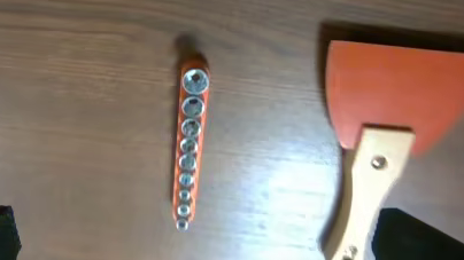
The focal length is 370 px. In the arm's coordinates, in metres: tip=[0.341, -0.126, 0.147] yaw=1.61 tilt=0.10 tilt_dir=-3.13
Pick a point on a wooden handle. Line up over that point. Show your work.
Wooden handle: at (377, 159)
Going straight down, the gripper lands at: (192, 74)
Error right in the image ≈ 0.123 m
Error up in the image ≈ -0.061 m
Image right, in the arm's axes = (cos(yaw), sin(yaw)) = (cos(1.61), sin(1.61)) = (-0.039, 0.999)
Image up, in the arm's axes = (-sin(yaw), cos(yaw)) = (-0.999, -0.039)
Move = error right · image right + error up · image up = 0.123 · (-0.039, 0.999) + (-0.061) · (-0.999, -0.039) = (0.056, 0.125) m
New position = tip + move = (0.341, -0.126) + (0.056, 0.125) = (0.397, -0.001) m
Distance to move = √(0.056² + 0.125²) = 0.137 m
Lined up already (within 0.02 m)? 0.137 ≥ 0.02, so no
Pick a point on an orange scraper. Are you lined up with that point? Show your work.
Orange scraper: at (400, 89)
Going straight down, the gripper lands at: (192, 74)
Error right in the image ≈ 0.128 m
Error up in the image ≈ -0.010 m
Image right, in the arm's axes = (cos(yaw), sin(yaw)) = (cos(1.61), sin(1.61)) = (-0.039, 0.999)
Image up, in the arm's axes = (-sin(yaw), cos(yaw)) = (-0.999, -0.039)
Move = error right · image right + error up · image up = 0.128 · (-0.039, 0.999) + (-0.010) · (-0.999, -0.039) = (0.005, 0.128) m
New position = tip + move = (0.341, -0.126) + (0.005, 0.128) = (0.346, 0.002) m
Distance to move = √(0.005² + 0.128²) = 0.128 m
Lined up (within 0.02 m)? 0.128 ≥ 0.02, so no
